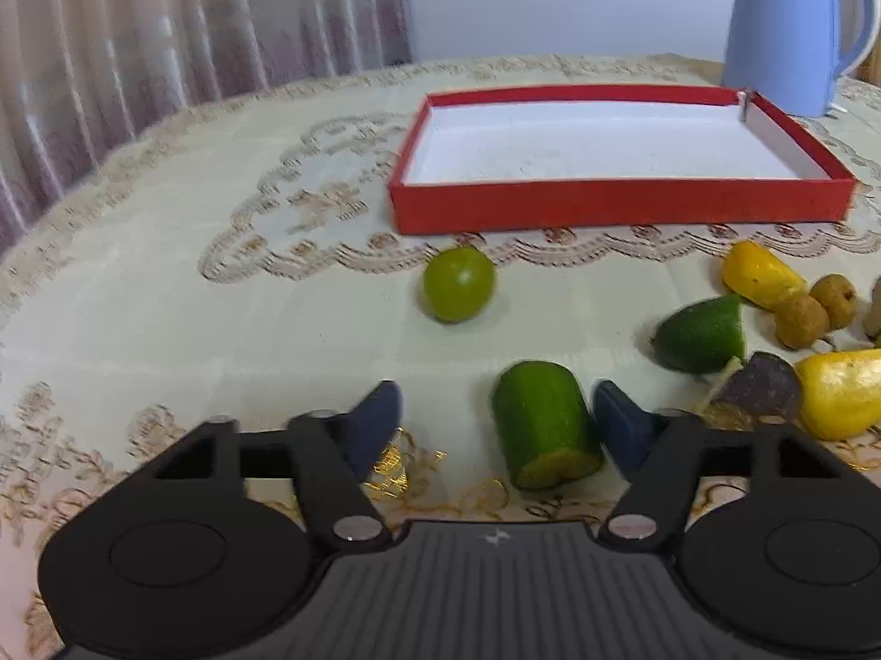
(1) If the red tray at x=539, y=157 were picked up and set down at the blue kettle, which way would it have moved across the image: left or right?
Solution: right
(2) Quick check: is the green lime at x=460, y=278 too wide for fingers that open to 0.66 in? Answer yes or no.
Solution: yes
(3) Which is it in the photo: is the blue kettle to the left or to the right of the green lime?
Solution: right
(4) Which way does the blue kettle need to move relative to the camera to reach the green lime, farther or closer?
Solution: closer
